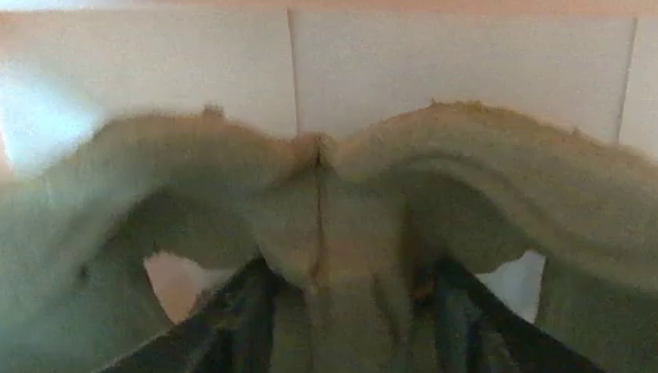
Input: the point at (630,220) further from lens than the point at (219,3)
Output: no
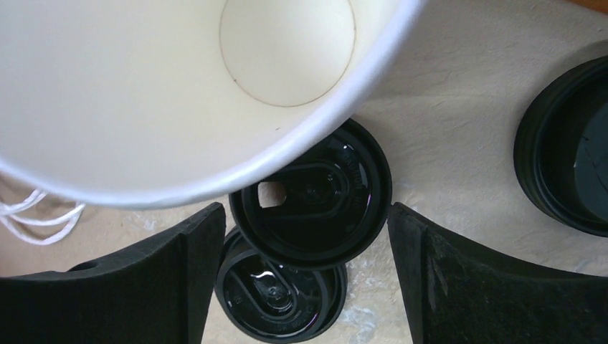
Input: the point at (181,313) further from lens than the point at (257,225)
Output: no
